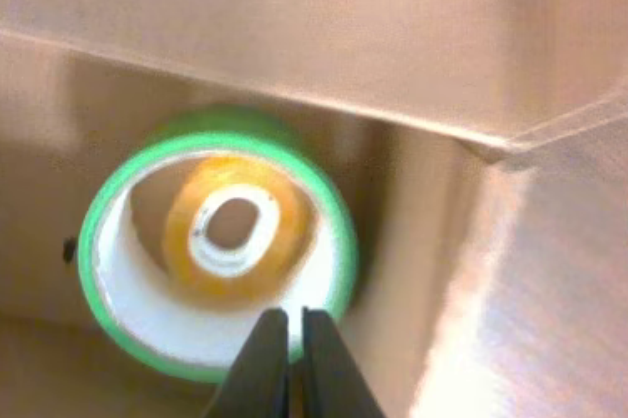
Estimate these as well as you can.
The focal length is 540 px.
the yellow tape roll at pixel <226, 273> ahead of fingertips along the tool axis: 11.2 cm.
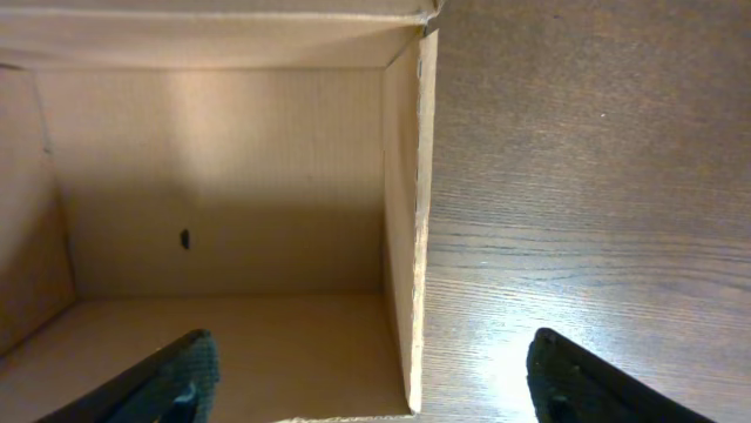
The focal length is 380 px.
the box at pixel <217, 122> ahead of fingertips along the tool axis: 13.5 cm.
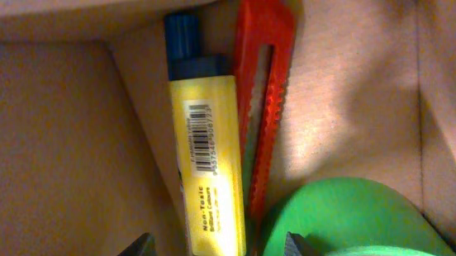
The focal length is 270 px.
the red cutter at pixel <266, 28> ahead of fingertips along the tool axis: 3.7 cm.
